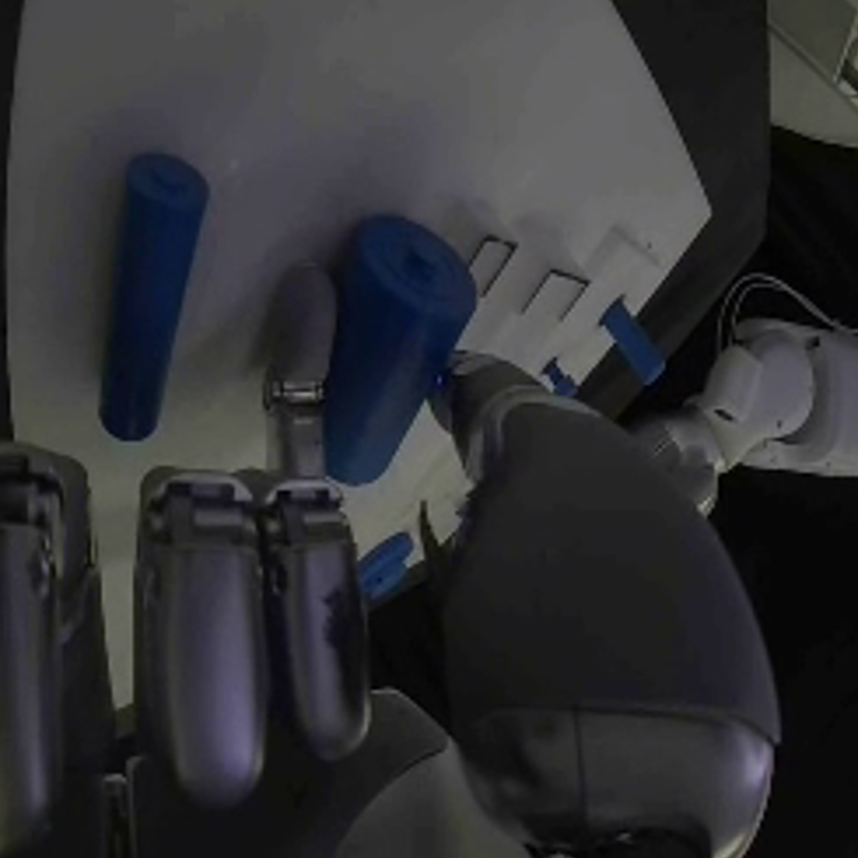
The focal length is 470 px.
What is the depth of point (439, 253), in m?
0.10
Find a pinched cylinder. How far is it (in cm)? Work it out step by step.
Pixel: (390, 337)
Edges: (333, 347), (448, 354)
Size in the image = √((448 - 333)² + (354 - 347)²) = 115 px
Physical size ≈ 2.7 cm
Distance from the camera = focal length · physical size / size in the image = 470 · 2.7 / 115 = 11.0 cm
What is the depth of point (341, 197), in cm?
10.5
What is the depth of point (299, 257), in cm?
11.0
